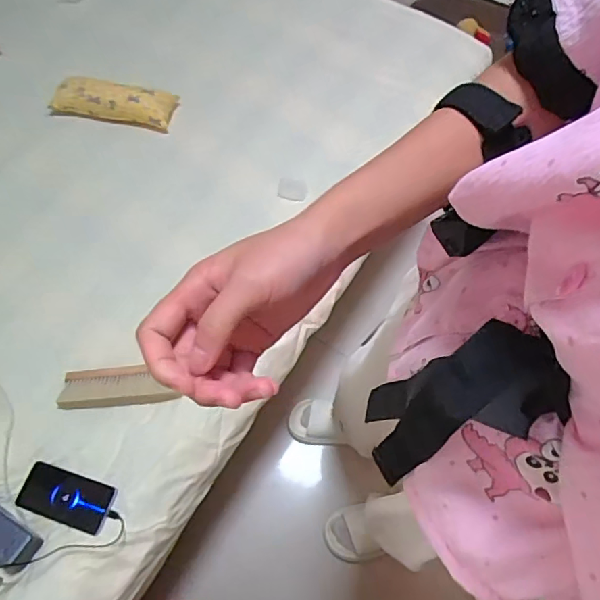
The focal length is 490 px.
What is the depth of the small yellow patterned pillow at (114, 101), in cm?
112.4
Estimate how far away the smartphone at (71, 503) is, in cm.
78.6
